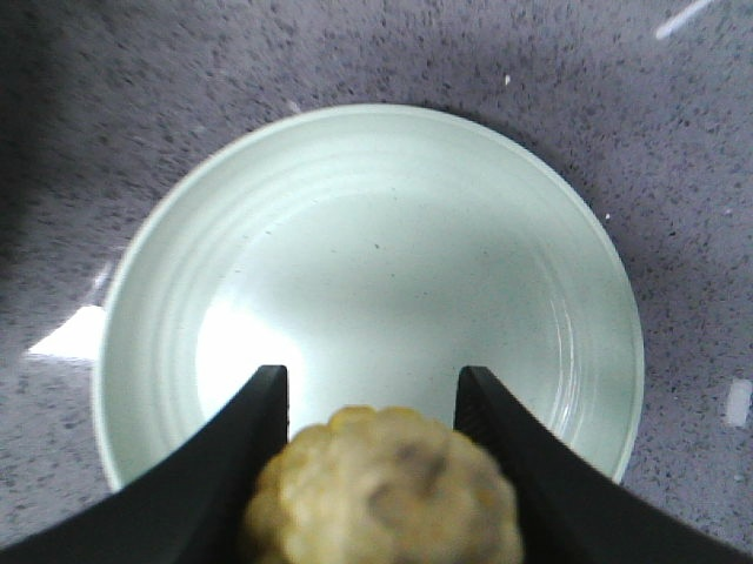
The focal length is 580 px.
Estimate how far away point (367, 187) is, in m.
0.226
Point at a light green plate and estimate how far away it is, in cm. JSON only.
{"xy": [374, 249], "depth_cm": 23.3}
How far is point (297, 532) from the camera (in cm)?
7.5
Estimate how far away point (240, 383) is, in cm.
23.3
